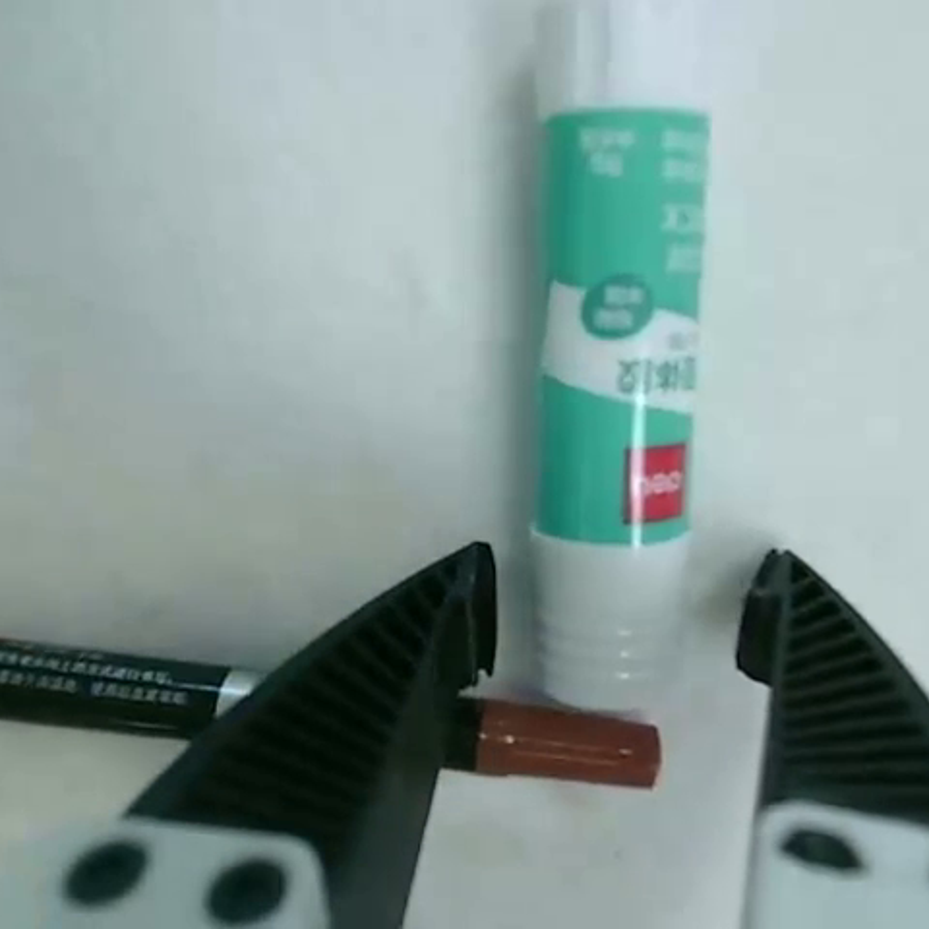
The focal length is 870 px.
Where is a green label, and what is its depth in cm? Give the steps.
Position in the image: (628, 169)
Edges: (617, 543), (626, 111)
Apparent span = sqrt((626 - 617)^2 + (543 - 111)^2) = 432 px
Actual span ≈ 6.0 cm
Depth = focal length * actual span / apparent span = 870 * 6.0 / 432 = 12.1 cm
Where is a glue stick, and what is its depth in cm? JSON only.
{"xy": [624, 115], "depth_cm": 11.6}
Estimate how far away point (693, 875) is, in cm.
16.5
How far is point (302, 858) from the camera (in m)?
0.076
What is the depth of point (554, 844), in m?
0.161
